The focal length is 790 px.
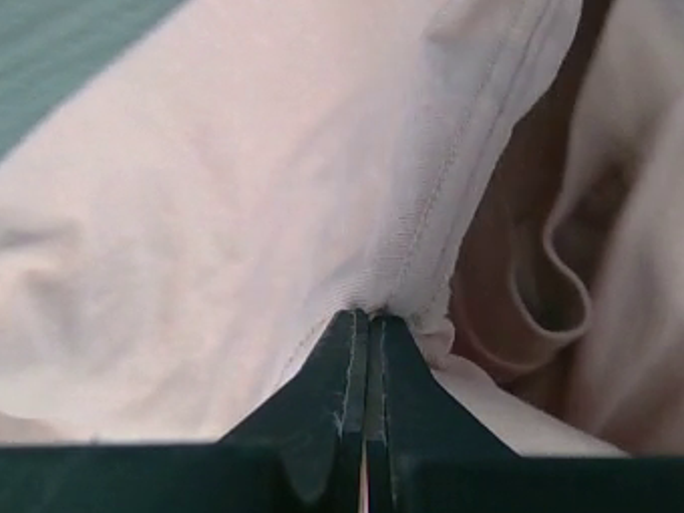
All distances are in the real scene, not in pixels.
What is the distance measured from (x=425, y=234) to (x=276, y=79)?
0.520 ft

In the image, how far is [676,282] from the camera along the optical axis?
21.4 centimetres

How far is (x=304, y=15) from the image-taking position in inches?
10.73

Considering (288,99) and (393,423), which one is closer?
(393,423)

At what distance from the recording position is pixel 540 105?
0.744 ft

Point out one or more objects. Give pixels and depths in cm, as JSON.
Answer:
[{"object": "pink cloth", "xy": [242, 176], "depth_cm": 30.5}]

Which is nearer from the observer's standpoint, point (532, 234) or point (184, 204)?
point (532, 234)

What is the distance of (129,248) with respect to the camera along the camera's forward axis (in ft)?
1.14

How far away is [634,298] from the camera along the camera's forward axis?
0.22m

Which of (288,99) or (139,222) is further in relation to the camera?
(139,222)

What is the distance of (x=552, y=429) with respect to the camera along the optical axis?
0.20m

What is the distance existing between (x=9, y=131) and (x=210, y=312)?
0.15 m

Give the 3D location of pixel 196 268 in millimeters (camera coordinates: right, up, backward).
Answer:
(-59, -5, -325)

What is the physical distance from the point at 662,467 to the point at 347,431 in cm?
5.7

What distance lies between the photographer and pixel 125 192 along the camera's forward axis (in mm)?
345

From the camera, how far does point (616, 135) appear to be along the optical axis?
0.22 m

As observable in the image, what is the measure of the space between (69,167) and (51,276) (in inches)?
2.01

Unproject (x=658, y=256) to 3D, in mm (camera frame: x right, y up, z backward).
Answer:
(88, 0, -215)
